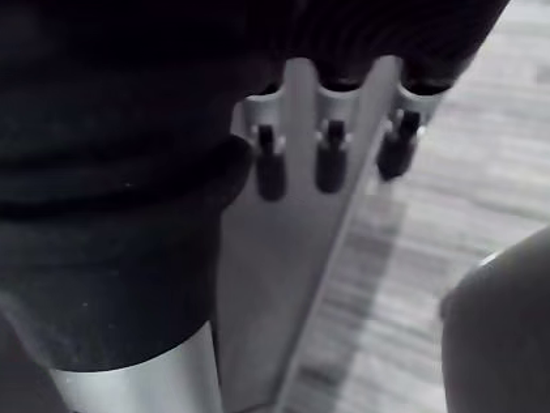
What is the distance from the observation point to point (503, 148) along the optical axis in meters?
0.588

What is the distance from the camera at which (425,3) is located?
73 millimetres

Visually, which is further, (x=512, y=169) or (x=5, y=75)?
(x=512, y=169)

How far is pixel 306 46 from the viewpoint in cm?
7.5

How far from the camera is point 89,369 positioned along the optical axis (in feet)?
0.247

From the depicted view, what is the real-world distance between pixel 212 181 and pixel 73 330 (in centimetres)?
3.5

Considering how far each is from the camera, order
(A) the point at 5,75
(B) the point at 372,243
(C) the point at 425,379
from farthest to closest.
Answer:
(B) the point at 372,243
(C) the point at 425,379
(A) the point at 5,75

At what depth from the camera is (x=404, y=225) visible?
621 mm

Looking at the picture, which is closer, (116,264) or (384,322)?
(116,264)

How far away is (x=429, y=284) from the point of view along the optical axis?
0.577 m

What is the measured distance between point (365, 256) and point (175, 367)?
0.580 meters

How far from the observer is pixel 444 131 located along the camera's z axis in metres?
0.636

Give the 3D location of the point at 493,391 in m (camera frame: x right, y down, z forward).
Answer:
(0.098, 0.083, 0.165)

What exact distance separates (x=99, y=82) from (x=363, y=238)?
624mm

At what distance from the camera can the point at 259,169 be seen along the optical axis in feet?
0.626

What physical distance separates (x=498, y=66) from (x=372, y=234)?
0.342m

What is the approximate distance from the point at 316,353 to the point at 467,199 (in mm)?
340

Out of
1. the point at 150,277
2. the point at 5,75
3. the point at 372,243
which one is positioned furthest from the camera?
the point at 372,243

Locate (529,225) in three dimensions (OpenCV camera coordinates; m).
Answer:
(0.367, 0.027, 0.539)

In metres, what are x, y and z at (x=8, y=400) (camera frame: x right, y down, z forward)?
(-0.087, 0.064, 0.136)

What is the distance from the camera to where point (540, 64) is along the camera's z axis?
0.602 meters

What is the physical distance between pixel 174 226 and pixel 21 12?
3.2 centimetres
